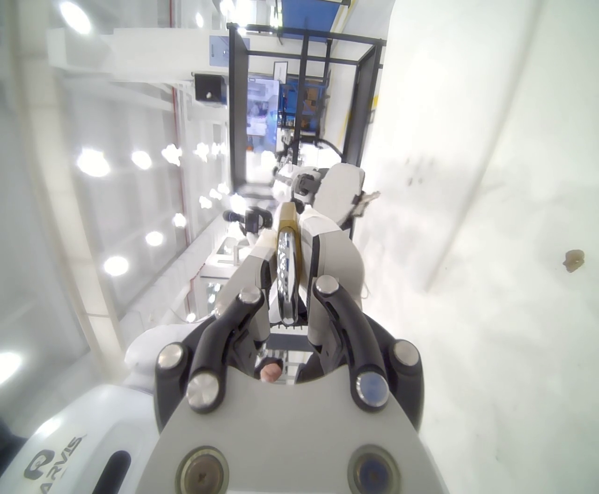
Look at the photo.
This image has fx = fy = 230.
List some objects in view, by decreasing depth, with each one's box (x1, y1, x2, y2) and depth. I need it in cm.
- black box: [194, 74, 227, 104]; 368.0 cm
- black metal frame: [227, 23, 386, 191]; 120.9 cm

